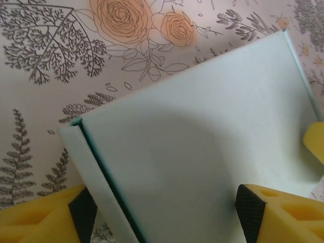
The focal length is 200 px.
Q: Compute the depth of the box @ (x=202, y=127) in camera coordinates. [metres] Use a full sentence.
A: The depth of the box @ (x=202, y=127) is 0.092m.
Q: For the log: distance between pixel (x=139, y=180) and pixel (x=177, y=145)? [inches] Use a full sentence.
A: Going straight from pixel (x=139, y=180) to pixel (x=177, y=145) covers 0.8in.
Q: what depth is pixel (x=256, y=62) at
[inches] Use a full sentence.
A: Pixel (x=256, y=62) sits 4.5in from the camera.
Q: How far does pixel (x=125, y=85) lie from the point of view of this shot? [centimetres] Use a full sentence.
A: From the viewpoint of this photo, pixel (x=125, y=85) is 11.9cm away.
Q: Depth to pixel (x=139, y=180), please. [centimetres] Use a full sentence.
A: Pixel (x=139, y=180) has a depth from the camera of 7.6cm.
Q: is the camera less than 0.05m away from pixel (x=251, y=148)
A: No.
